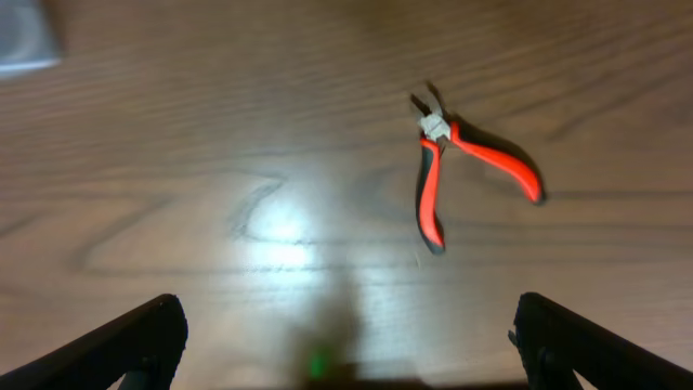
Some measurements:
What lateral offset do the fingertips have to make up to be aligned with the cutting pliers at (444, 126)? 61mm right.
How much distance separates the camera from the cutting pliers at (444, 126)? Approx. 216mm.
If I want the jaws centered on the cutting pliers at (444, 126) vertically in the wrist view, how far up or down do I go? 19mm up.
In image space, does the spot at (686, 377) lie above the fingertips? No.
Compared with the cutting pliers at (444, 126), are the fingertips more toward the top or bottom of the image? Bottom.
